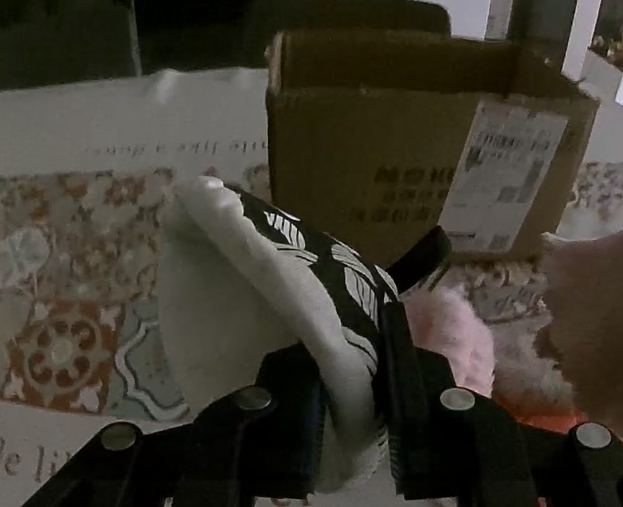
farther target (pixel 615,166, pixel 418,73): Pixel 615,166
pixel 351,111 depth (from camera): 258 millimetres
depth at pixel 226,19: 1493 millimetres
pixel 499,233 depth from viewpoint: 333 millimetres
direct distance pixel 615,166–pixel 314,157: 452 millimetres
